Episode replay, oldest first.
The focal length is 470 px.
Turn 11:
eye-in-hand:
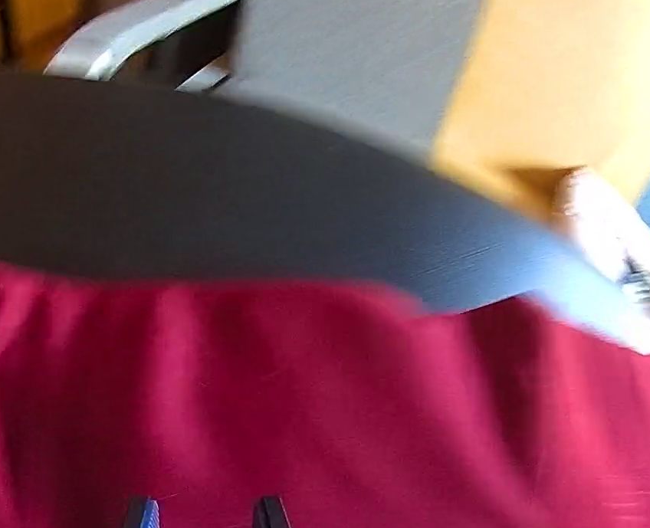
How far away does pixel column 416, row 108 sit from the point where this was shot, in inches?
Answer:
~30.2 inches.
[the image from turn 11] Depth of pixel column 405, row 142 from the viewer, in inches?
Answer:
~26.6 inches.
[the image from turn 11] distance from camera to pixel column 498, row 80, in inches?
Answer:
~28.0 inches.
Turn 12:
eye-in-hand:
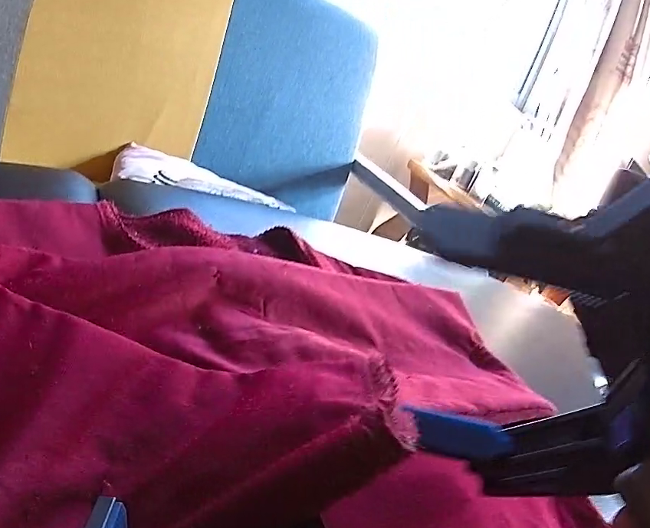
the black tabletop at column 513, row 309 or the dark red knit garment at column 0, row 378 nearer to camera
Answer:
The dark red knit garment.
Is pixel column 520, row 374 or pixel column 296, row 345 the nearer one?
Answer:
Pixel column 296, row 345.
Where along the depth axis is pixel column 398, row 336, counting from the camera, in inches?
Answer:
~12.6 inches.
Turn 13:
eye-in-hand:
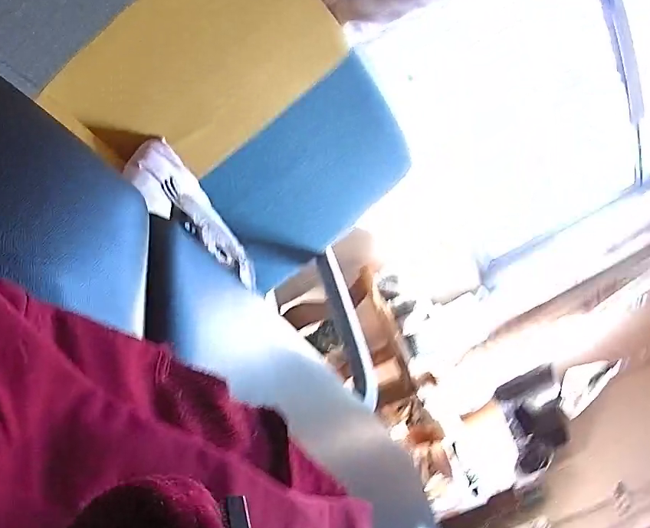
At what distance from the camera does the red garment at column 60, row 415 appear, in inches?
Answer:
~6.8 inches.
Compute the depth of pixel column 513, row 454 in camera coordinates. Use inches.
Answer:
~79.7 inches.
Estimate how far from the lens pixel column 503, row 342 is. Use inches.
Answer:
~69.1 inches.
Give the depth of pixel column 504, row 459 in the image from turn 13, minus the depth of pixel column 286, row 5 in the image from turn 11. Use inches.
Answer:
50.6 inches.
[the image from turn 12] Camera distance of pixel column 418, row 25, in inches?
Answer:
~53.4 inches.
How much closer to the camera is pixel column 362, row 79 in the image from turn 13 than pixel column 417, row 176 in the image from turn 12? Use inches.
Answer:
20.4 inches.
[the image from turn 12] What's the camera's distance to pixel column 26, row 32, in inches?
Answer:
~26.6 inches.
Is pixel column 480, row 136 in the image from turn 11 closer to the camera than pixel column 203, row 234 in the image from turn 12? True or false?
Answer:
False.
